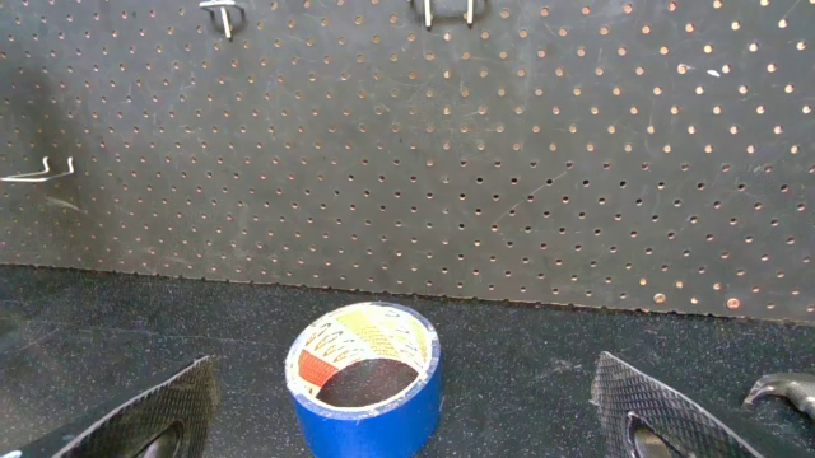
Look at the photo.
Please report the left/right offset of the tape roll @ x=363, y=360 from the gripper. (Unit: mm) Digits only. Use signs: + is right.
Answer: -34
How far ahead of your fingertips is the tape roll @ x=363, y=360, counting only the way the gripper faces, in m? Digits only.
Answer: 0.150
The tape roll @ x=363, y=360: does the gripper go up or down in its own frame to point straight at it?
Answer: down
